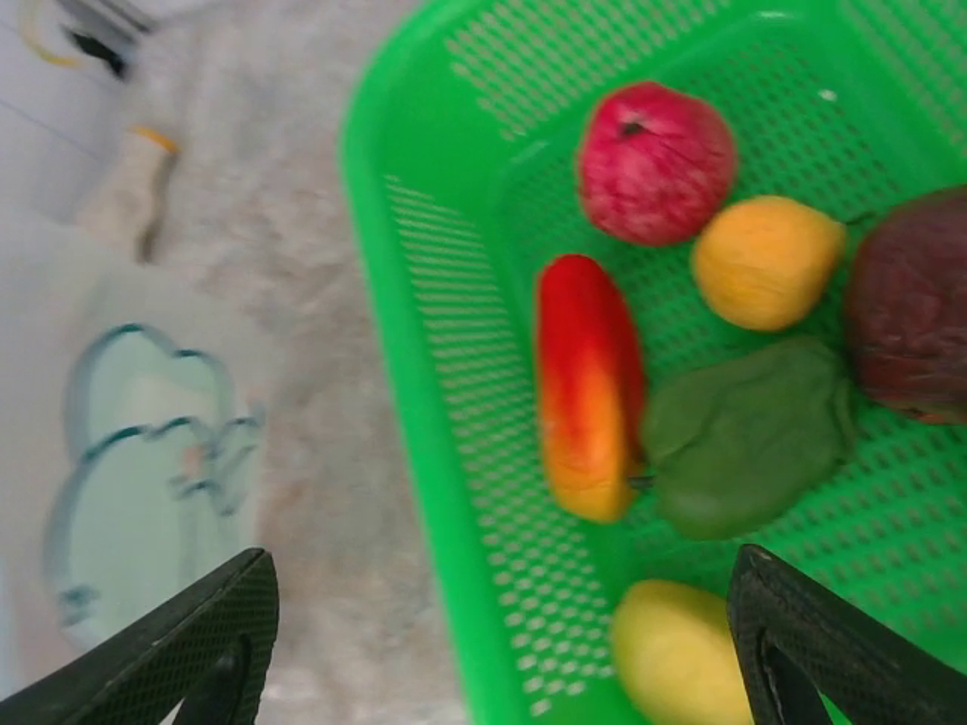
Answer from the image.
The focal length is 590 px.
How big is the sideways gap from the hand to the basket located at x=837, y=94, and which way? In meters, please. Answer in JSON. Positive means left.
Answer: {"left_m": -0.160}
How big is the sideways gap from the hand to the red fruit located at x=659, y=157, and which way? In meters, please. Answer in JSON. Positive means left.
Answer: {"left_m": -0.066}
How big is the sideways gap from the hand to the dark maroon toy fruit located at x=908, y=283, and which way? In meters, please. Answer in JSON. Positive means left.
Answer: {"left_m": -0.129}
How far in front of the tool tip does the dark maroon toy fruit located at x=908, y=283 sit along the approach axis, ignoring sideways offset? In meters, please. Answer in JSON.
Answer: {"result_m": 0.109}
